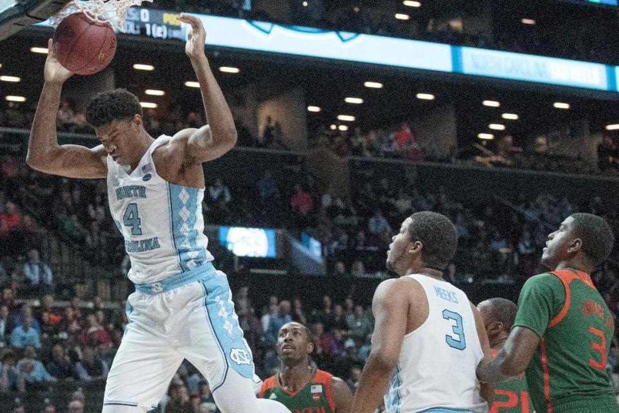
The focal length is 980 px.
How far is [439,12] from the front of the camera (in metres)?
32.6

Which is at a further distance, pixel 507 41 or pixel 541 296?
pixel 507 41

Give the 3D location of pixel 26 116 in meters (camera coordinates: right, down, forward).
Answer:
(-6.37, -2.01, 22.12)

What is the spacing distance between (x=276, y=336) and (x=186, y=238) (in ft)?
37.0

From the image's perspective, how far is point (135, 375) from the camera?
5379 mm

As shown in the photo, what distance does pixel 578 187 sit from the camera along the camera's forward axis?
3016 cm

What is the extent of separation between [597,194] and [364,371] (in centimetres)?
2733

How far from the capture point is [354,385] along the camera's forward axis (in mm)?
15438

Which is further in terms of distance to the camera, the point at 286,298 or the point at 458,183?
the point at 458,183

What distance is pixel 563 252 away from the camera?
512 cm

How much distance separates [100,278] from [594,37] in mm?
21301

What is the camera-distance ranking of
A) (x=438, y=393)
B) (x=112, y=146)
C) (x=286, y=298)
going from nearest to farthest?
1. (x=438, y=393)
2. (x=112, y=146)
3. (x=286, y=298)

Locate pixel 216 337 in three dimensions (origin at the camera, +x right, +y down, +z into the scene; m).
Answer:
(-0.50, 0.71, 5.33)

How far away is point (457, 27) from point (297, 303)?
17307 mm

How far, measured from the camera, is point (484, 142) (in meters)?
35.8

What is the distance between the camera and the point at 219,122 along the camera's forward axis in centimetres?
512

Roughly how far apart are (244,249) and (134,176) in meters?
15.2

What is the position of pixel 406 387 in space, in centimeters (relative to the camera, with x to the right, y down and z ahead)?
(46, 87, 471)

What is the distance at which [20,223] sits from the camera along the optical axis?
17625 mm

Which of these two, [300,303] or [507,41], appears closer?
[300,303]

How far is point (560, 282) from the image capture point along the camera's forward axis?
4.92 m

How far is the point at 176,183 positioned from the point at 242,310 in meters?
11.6

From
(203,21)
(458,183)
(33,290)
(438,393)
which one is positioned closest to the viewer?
(438,393)
